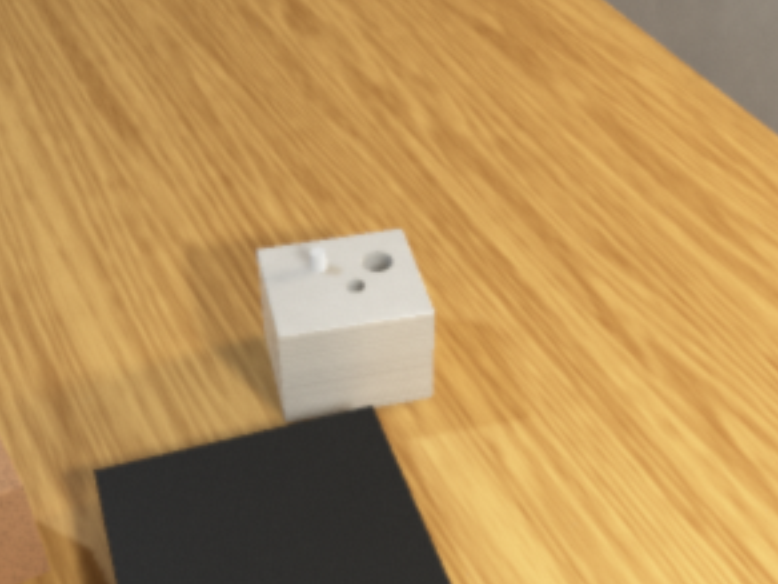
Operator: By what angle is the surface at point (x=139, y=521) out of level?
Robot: 0 deg
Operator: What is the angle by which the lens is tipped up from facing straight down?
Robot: 50 deg
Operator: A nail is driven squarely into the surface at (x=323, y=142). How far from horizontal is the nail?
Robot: 90 deg
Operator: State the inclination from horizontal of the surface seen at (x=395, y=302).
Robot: 1 deg
